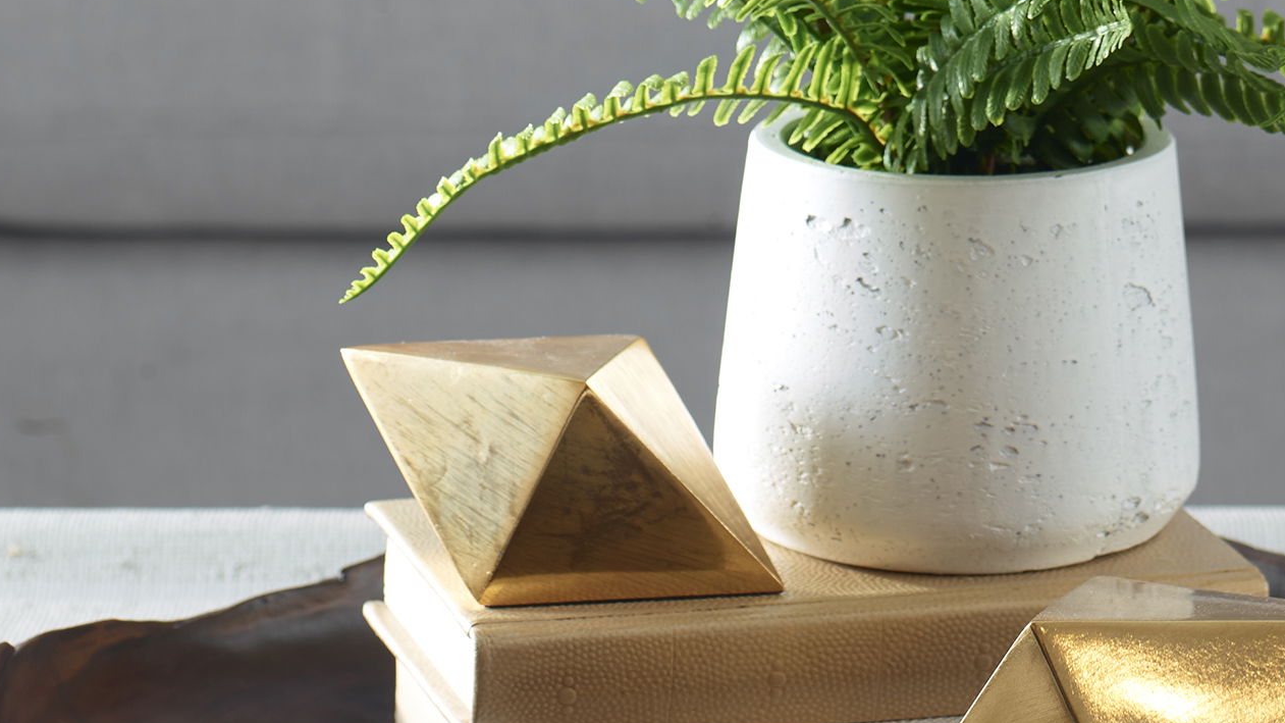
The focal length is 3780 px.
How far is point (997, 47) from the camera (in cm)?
106.9
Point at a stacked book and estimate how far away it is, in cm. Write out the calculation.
Pixel: (676, 665)
Opposite edges: (386, 646), (1260, 588)
Span in pixels = √((1260 - 386)² + (646 - 588)²) = 876 px
Physical span ≈ 25.4 cm
Distance from the camera = focal length · physical span / span in pixels = 3780 · 25.4 / 876 = 109.6 cm
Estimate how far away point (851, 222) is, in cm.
112.9
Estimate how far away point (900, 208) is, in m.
1.122
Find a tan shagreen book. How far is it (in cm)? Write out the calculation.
Pixel: (731, 641)
Opposite edges: (404, 661), (1264, 590)
Span in pixels = √((1264 - 404)² + (661 - 590)²) = 863 px
Physical span ≈ 25.2 cm
Distance from the camera = focal length · physical span / span in pixels = 3780 · 25.2 / 863 = 110.4 cm
